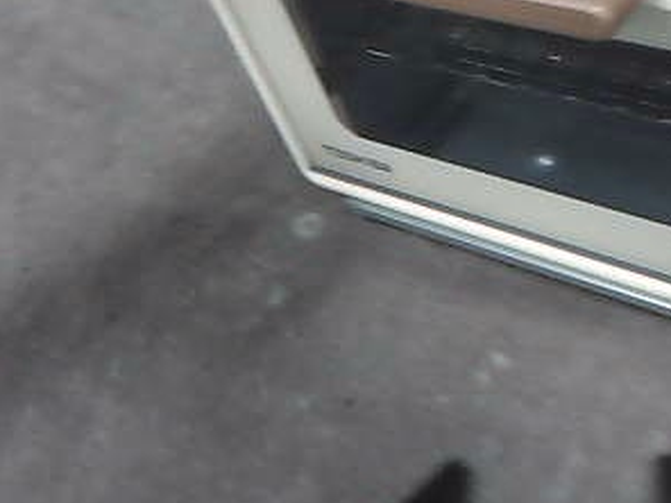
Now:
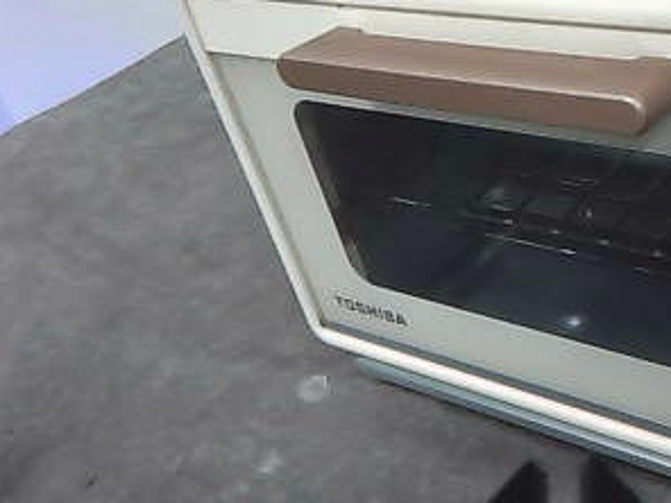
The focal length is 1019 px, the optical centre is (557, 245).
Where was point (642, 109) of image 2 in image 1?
[609, 16]
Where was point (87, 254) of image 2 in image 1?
[68, 91]
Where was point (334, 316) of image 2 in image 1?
[322, 162]
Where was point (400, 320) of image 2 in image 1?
[384, 167]
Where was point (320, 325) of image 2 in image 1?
[310, 169]
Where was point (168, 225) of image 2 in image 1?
[144, 59]
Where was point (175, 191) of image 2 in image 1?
[144, 21]
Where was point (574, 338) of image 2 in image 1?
[548, 189]
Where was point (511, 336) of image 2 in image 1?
[490, 185]
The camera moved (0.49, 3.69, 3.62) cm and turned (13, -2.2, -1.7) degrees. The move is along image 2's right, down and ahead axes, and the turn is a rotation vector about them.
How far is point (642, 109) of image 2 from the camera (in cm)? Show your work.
Match in image 1: (609, 16)
Lens distortion: small
With the camera's turn undone = (609, 16) rotated by (-13, 2.2, 1.7) degrees = (650, 253)
Disparity in y = 253 - 109 = 144 px
Pixels from centre = 253 - 245 = 8 px
Depth = (focal length * move down - pixels from centre * move ahead) / disparity = (1019 * 3.69 - 8 * 3.62) / 144 = (3760.11 - 28.96) / 144 = 3731.15 / 144 = 25.9 cm
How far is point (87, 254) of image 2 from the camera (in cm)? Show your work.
Match in image 1: (68, 91)
Lens distortion: small
With the camera's turn undone = (68, 91) rotated by (-13, 2.2, 1.7) degrees = (121, 311)
Disparity in y = 311 - 254 = 57 px
Pixels from centre = 311 - 245 = 66 px
Depth = (focal length * move down - pixels from centre * move ahead) / disparity = (1019 * 3.69 - 66 * 3.62) / 57 = (3760.11 - 238.92) / 57 = 3521.19 / 57 = 61.8 cm
